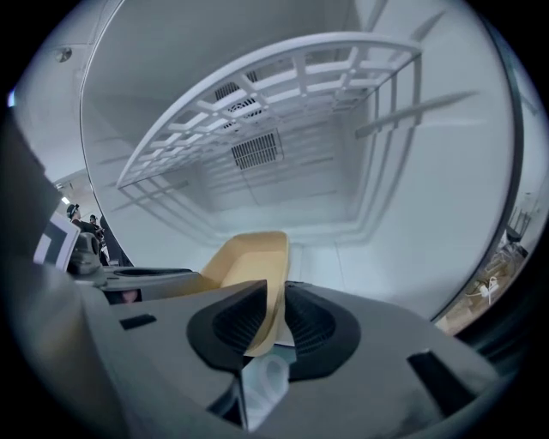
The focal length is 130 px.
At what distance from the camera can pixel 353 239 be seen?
214mm

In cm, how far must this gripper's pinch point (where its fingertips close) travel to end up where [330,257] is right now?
15.1

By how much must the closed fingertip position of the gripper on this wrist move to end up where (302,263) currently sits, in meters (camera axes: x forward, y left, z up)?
(0.122, -0.056, -0.030)

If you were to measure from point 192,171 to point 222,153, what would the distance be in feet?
0.312

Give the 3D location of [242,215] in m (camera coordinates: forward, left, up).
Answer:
(0.299, 0.078, 0.006)

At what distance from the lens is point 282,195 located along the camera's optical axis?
9.99 inches

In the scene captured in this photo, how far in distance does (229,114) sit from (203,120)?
0.023m

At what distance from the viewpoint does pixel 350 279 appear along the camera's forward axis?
17.0cm

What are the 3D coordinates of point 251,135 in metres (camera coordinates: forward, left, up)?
(0.202, 0.042, 0.146)

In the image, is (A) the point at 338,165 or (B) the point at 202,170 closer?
(A) the point at 338,165

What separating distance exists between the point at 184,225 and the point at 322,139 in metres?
0.319

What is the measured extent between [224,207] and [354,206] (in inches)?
11.20

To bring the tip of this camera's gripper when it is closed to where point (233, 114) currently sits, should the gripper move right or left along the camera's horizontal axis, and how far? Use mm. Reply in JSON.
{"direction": "left", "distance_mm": 32}

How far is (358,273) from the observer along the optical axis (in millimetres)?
169

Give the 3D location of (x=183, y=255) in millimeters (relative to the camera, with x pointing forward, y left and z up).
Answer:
(240, 200, -80)

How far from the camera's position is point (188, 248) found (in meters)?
0.255

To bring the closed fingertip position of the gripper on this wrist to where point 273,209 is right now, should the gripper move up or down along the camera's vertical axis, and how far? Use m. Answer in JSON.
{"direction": "up", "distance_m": 0.072}

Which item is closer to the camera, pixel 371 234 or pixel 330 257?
pixel 371 234

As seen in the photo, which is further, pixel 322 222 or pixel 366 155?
pixel 322 222

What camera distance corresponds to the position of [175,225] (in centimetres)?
23.0

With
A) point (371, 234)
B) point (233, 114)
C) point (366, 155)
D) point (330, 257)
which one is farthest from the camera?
point (330, 257)

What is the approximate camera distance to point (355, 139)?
157 mm

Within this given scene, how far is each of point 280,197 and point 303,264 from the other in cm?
13.6

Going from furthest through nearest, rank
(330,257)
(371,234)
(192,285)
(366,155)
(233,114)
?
(330,257) > (371,234) > (366,155) > (192,285) > (233,114)

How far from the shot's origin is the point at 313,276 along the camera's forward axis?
201mm

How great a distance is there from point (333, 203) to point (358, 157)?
0.096 metres

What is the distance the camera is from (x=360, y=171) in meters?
0.179
